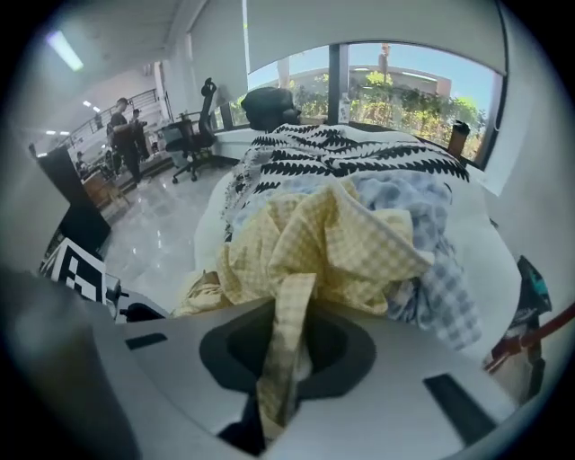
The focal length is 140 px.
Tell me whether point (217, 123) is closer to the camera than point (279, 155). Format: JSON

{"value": false}

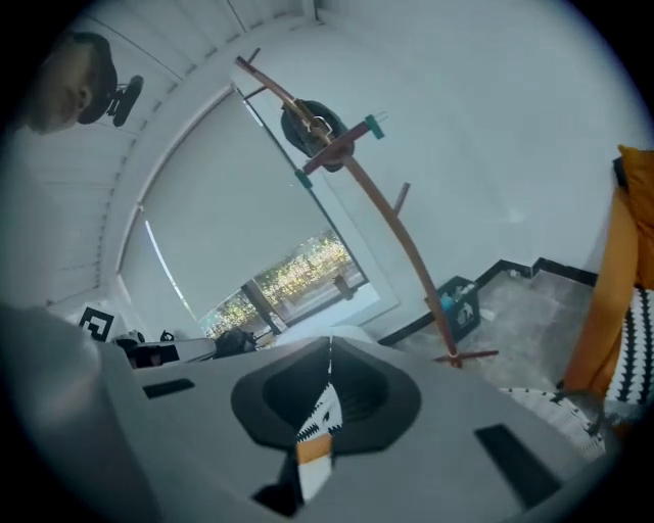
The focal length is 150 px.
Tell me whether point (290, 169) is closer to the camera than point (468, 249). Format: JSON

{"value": false}

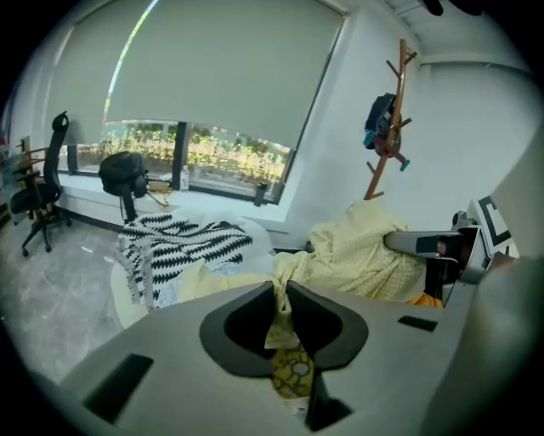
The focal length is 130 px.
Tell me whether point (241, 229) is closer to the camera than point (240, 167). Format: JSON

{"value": true}

